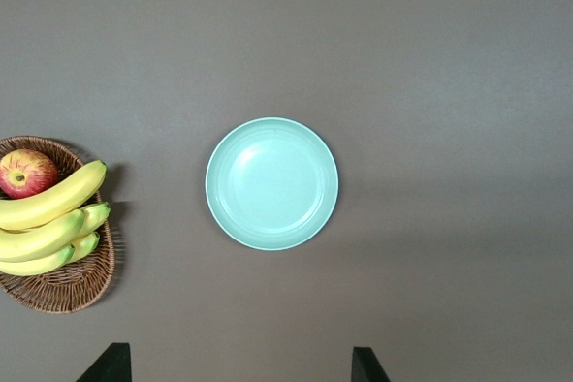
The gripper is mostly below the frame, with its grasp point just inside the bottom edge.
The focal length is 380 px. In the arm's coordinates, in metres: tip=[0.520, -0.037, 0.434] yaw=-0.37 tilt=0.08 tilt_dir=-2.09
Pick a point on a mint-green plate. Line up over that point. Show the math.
Mint-green plate: pixel (271, 183)
Going straight down, the gripper lands at: (262, 221)
Error right in the picture ≈ 0.016 m
Error up in the picture ≈ 0.058 m
Picture right, in the arm's axes = (cos(yaw), sin(yaw)) = (cos(-0.37), sin(-0.37)) = (0.932, -0.362)
Picture up, in the arm's axes = (-sin(yaw), cos(yaw)) = (0.362, 0.932)
Move = error right × picture right + error up × picture up = 0.016 × (0.932, -0.362) + 0.058 × (0.362, 0.932) = (0.036, 0.048) m
New position = tip + move = (0.520, -0.037) + (0.036, 0.048) = (0.556, 0.011) m
Length of the move = √(0.036² + 0.048²) = 0.060 m
Lined up before moving (within 0.02 m)? 0.060 ≥ 0.02, so no
